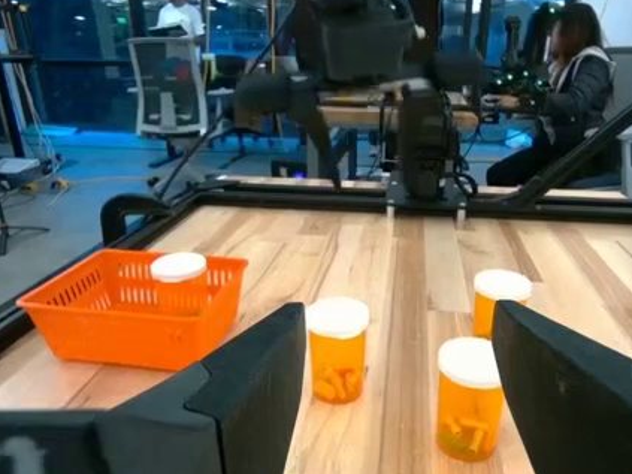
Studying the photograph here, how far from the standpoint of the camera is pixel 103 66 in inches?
164.89

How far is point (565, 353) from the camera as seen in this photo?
73 mm

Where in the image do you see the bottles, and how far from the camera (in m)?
[338,358], 0.336 m

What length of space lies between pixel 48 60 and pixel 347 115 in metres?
3.530

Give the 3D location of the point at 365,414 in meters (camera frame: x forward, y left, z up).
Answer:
(0.340, -0.036, -0.126)

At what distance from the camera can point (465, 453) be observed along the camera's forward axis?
29.4cm

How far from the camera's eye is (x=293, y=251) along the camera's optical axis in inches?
24.14

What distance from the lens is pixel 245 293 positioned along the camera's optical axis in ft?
1.687

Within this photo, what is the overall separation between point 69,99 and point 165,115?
4.635ft

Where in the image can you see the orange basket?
[133, 313]

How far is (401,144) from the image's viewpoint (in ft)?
2.269

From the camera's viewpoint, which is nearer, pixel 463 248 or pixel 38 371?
pixel 38 371

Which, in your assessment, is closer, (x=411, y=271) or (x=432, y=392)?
(x=432, y=392)

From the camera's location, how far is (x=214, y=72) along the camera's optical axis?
3552mm

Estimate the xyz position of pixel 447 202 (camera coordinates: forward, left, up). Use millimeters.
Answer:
(715, -199, 52)

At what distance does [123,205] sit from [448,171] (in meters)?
0.469

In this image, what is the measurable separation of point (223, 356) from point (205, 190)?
0.743 metres

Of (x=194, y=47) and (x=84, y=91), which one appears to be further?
(x=84, y=91)

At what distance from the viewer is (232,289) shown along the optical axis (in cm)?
42.4
